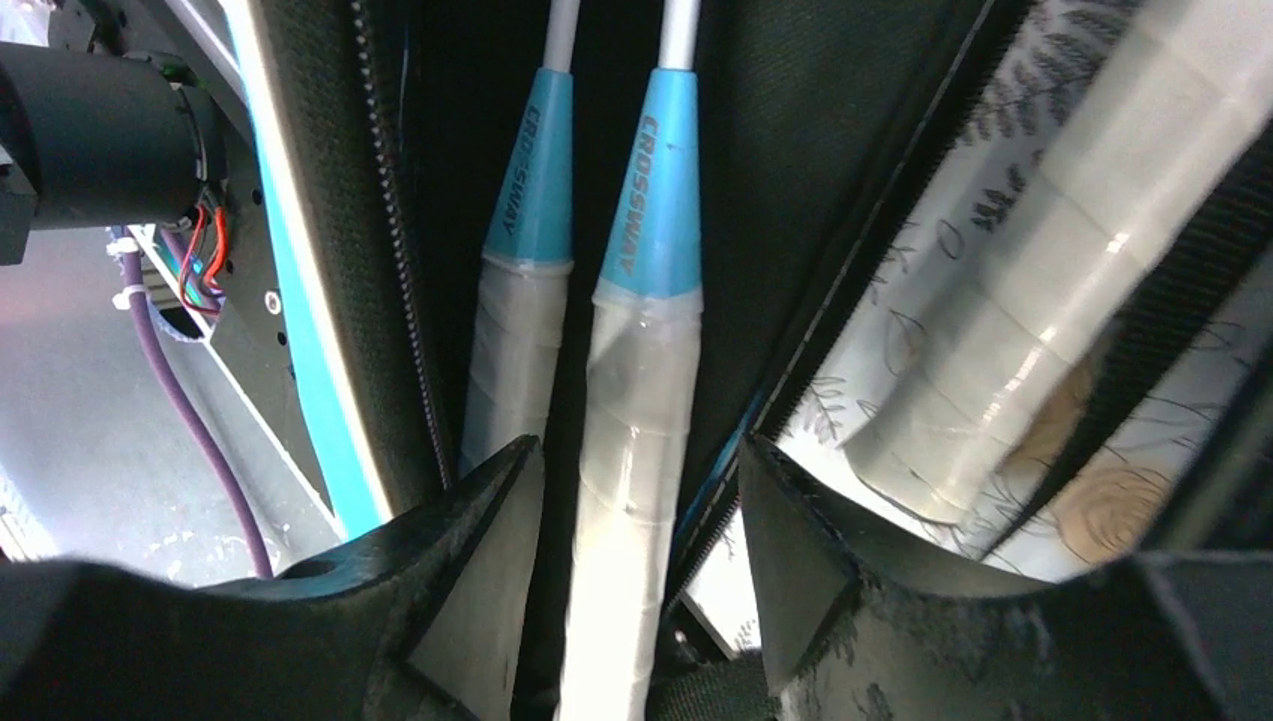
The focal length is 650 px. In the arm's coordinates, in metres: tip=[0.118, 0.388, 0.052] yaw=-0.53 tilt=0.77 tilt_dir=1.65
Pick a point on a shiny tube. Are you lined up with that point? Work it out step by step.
Shiny tube: at (1168, 119)
Going straight down, the gripper lands at: (645, 443)
Offset right in the picture: about 0.090 m
Offset up in the picture: about 0.069 m
Picture right, in the arm's axes = (cos(yaw), sin(yaw)) = (cos(-0.53), sin(-0.53)) = (0.863, -0.506)
Picture up, in the arm's axes = (-sin(yaw), cos(yaw)) = (0.506, 0.863)
Move = offset right * picture right + offset up * picture up = 0.090 * (0.863, -0.506) + 0.069 * (0.506, 0.863) = (0.113, 0.014) m
New position = tip + move = (0.118, 0.388) + (0.113, 0.014) = (0.231, 0.402) m
Length of the move = sqrt(0.113^2 + 0.014^2) = 0.114 m
Lined up (within 0.02 m)? 0.114 >= 0.02, so no
